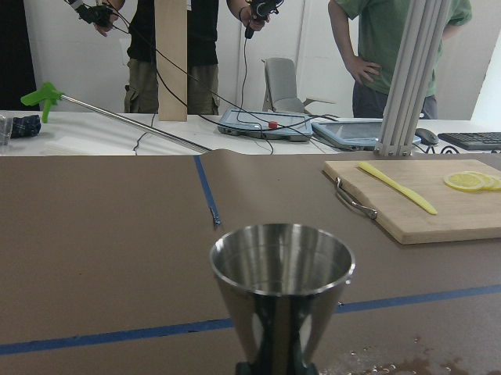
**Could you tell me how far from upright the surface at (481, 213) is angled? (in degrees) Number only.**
90

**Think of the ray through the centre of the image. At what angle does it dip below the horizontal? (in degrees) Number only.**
25

